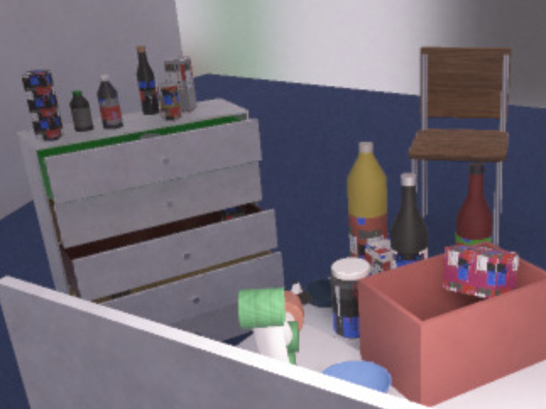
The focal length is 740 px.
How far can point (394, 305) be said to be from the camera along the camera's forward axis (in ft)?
4.028

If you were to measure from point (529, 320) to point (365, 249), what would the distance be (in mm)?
435

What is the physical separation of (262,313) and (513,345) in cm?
55.3

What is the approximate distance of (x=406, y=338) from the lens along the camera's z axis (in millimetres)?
1209

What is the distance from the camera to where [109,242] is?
8.951 ft

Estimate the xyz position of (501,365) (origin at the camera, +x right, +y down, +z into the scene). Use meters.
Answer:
(0.408, 0.288, 1.272)

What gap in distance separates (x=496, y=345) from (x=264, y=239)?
155.1cm

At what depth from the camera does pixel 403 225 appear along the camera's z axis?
1.451 meters

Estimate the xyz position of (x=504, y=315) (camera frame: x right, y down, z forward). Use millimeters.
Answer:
(400, 190, 1235)

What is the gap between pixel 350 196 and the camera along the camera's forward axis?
1.645m

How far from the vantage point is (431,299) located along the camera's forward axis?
1410 millimetres

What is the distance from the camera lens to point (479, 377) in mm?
1256

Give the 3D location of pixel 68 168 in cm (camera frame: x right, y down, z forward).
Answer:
(-62.0, -10.5, 241.4)

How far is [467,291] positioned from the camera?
4.346ft

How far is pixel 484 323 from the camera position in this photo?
1219mm
